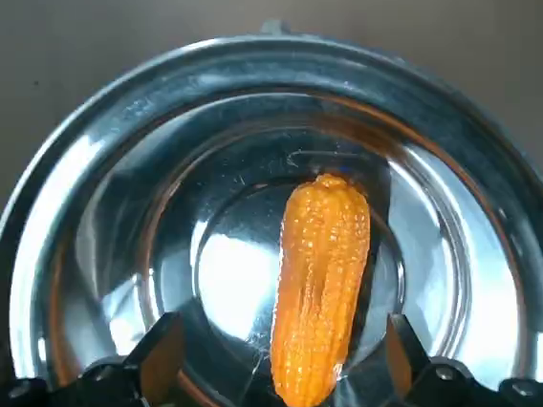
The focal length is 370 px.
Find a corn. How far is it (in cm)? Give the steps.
Pixel: (319, 274)
Endpoints: (278, 289), (359, 297)
Span in pixels = √((359 - 278)² + (297 - 289)²) = 81 px
True span ≈ 4.2 cm
Depth = focal length · true span / span in pixels = 370 · 4.2 / 81 = 19.2 cm
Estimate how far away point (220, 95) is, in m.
0.159
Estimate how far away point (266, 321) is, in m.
0.233
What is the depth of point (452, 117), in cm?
15.7
